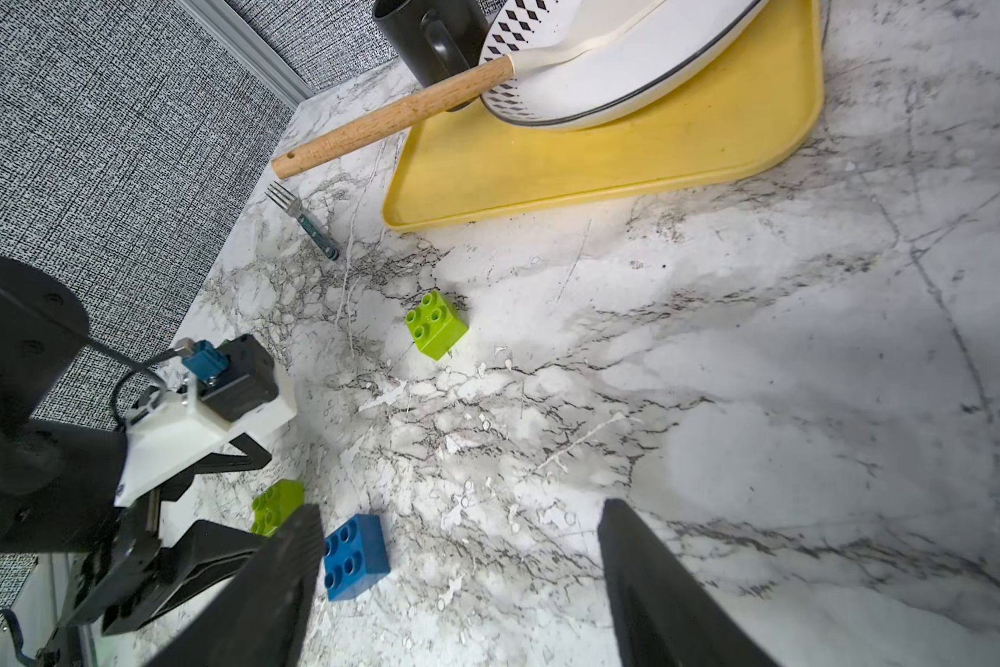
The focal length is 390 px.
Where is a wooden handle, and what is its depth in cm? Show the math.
Location: (457, 89)
Endpoints: (274, 170), (512, 65)
Size in the image = √((512 − 274)² + (170 − 65)²) = 260 px
Physical size ≈ 18.7 cm
Distance = focal length × physical size / size in the image = 390 × 18.7 / 260 = 28.1 cm
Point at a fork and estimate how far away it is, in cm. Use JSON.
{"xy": [279, 194], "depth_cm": 55.0}
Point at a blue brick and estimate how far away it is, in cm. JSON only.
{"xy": [356, 563], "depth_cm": 22.7}
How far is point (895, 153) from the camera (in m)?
0.17
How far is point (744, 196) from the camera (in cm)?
20.0
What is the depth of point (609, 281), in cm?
22.5
